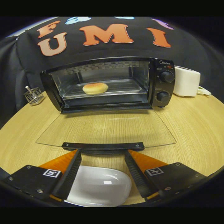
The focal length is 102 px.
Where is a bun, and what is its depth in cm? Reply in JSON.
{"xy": [95, 88], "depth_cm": 27.0}
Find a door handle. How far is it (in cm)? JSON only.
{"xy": [103, 145], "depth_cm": 19.4}
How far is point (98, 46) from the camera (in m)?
0.559
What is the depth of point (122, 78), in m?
0.431
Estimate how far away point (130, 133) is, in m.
0.240
